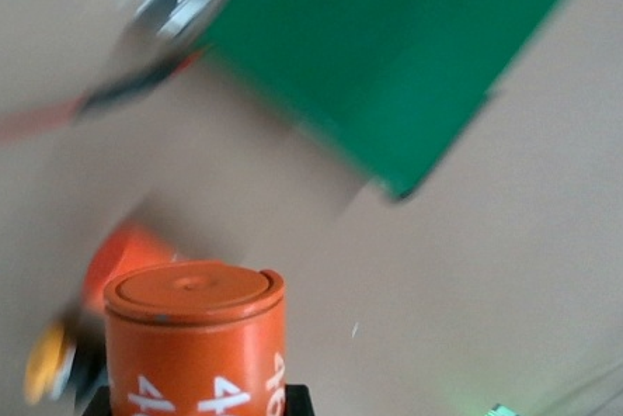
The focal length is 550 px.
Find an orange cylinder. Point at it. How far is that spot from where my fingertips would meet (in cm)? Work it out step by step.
Where the fingertips would meet: pixel (203, 414), depth ≈ 16.4 cm
Orange cylinder: pixel (194, 328), depth ≈ 11.4 cm
Forward = object depth - fingertip depth = 11.4 - 16.4 = -5.0 cm
Right of the fingertips ≈ 0.1 cm
Down from the fingertips ≈ -3.7 cm
Distance = √(forward² + right² + down²) = √((-5.0)² + 0.1² + (-3.7)²) = 6.2 cm
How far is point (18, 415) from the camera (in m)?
0.372
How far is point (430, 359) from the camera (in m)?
0.472
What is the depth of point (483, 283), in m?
0.455
